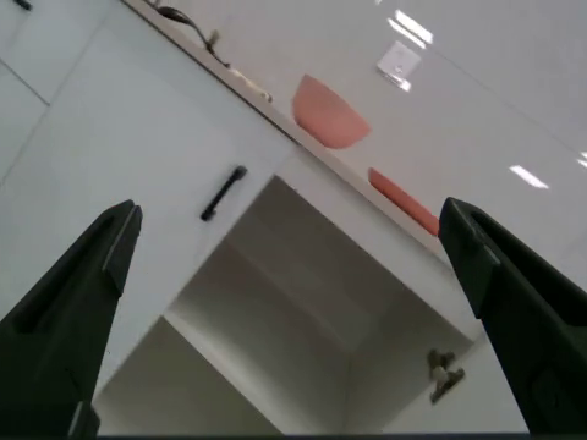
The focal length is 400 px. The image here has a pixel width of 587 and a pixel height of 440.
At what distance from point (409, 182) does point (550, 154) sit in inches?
13.73

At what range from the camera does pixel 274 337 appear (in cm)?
78.9

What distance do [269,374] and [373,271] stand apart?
0.412 meters

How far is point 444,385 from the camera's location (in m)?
0.556

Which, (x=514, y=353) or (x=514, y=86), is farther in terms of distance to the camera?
(x=514, y=86)

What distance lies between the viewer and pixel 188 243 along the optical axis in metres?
0.638

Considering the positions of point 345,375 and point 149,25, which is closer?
point 149,25

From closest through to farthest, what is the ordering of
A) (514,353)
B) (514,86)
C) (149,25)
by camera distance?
(514,353) → (149,25) → (514,86)

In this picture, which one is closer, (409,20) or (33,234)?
(33,234)

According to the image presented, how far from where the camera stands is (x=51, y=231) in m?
0.702

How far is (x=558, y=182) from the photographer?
1063 millimetres

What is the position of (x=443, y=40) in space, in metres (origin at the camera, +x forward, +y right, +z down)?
(1.088, 0.392, -0.475)

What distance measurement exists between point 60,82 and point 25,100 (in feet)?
0.290

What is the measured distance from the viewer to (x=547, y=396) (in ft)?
0.267

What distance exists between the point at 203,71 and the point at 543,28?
907mm

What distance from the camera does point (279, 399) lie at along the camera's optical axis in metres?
0.689

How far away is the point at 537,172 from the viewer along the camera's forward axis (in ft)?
3.511

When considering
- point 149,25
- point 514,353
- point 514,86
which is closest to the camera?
point 514,353

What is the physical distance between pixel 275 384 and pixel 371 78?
33.25 inches

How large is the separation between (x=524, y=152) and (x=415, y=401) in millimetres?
775

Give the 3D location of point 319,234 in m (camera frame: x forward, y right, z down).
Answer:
(1.018, 0.061, 0.036)

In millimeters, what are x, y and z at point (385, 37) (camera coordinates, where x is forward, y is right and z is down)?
(1116, 249, -502)

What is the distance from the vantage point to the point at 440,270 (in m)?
0.565
